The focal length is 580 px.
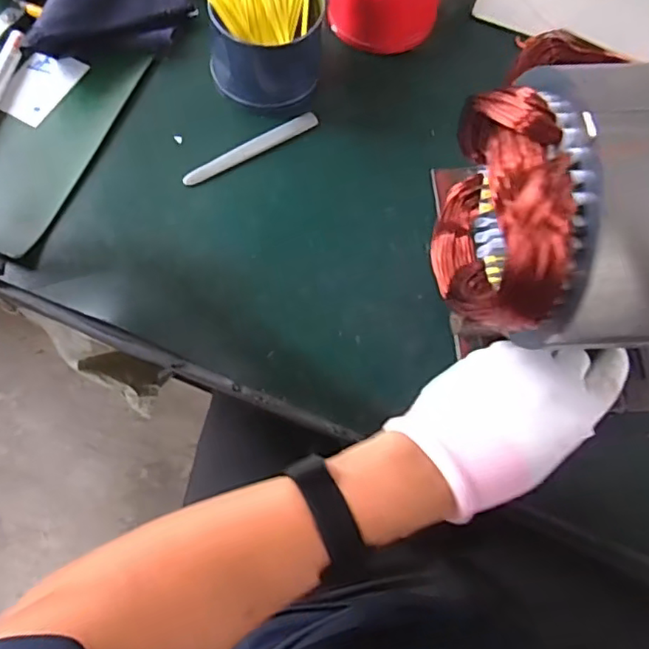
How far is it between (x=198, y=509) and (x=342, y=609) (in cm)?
19.5

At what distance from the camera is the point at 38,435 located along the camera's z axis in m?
1.122

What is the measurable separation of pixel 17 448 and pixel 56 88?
841mm

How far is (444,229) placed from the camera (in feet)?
1.339

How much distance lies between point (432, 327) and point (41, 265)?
313mm

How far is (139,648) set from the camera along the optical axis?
281 millimetres

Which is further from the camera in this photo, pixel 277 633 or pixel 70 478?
pixel 70 478

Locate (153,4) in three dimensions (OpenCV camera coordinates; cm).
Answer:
(-16.7, -30.6, 52.6)

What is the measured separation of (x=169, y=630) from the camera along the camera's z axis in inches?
11.45

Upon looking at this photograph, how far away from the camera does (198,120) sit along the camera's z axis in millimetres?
514

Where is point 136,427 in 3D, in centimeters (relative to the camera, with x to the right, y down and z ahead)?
(-38.7, 20.4, 114.3)

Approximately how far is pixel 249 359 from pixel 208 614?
180 millimetres

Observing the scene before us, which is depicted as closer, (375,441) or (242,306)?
(375,441)

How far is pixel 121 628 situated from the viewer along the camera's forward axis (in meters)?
0.278

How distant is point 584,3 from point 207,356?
0.452 meters

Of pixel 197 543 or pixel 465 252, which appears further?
pixel 465 252

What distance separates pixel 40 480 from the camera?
3.573 ft

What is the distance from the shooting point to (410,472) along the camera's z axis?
35.4cm

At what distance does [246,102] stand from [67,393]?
862 mm

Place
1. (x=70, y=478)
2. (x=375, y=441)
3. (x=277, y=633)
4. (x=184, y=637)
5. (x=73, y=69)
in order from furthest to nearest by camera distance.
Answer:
(x=70, y=478) → (x=73, y=69) → (x=277, y=633) → (x=375, y=441) → (x=184, y=637)

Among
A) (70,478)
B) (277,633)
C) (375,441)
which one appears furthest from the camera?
(70,478)

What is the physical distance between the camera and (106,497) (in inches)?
42.85

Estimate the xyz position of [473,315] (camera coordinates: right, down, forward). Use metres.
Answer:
(0.081, -0.006, 0.345)
